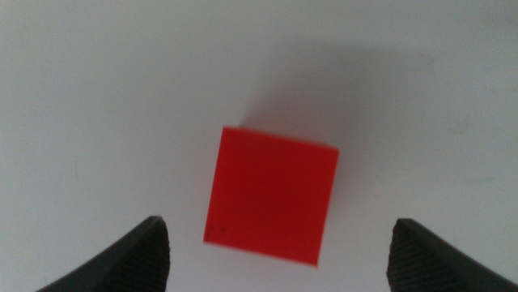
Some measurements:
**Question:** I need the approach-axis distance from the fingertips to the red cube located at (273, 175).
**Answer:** 3.6 cm along the approach axis.

